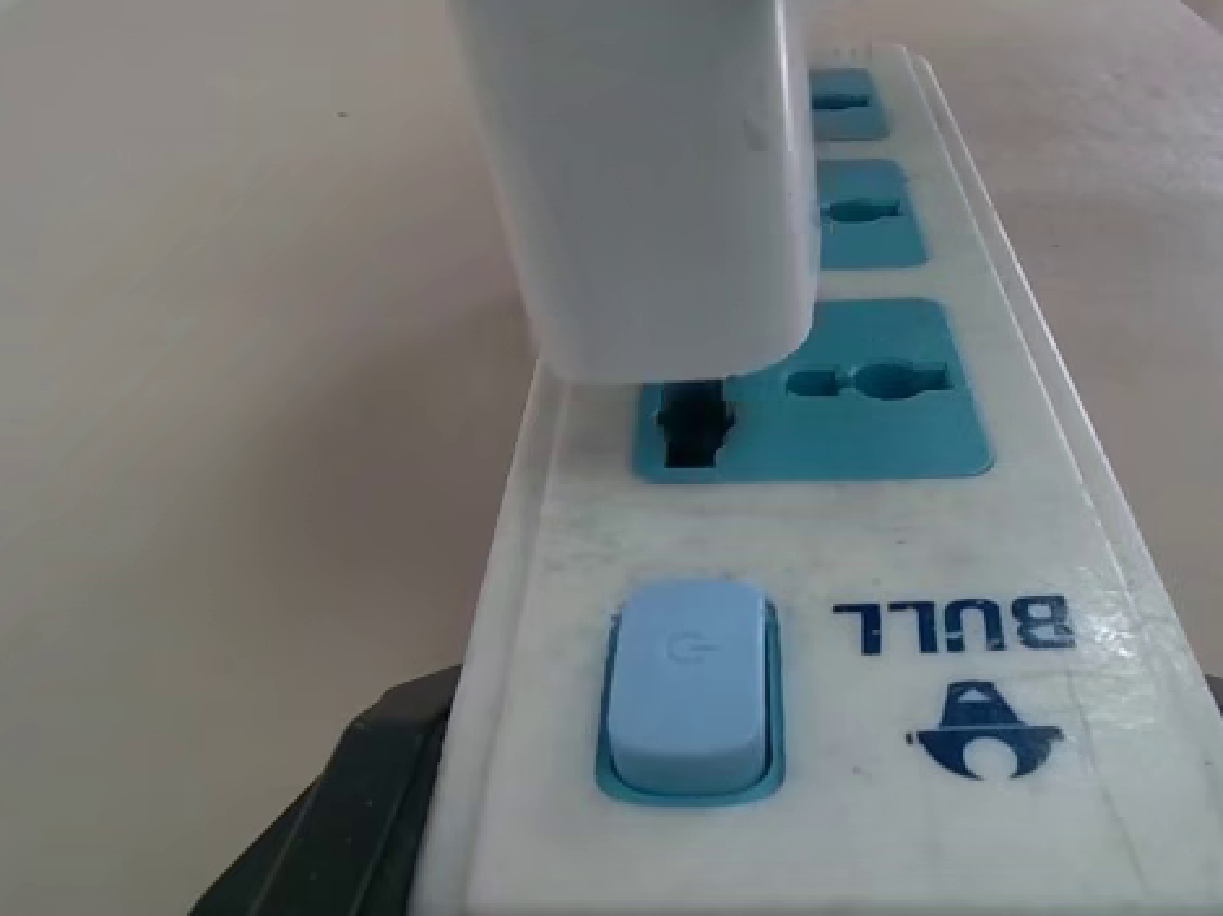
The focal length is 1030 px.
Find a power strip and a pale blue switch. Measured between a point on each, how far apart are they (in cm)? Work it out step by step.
Power strip: pixel (914, 636), depth: about 7.9 cm
Pale blue switch: pixel (693, 690), depth: about 7.2 cm
Difference in the image plane: about 1.7 cm
Depth difference = 7.9 - 7.2 = 0.7 cm
Straight-line distance = sqrt(difference in the image plane^2 + depth difference^2) = sqrt(1.7^2 + 0.7^2) = 1.8 cm
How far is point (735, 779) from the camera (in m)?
0.07
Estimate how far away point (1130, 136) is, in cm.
23.3
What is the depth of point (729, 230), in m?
0.07
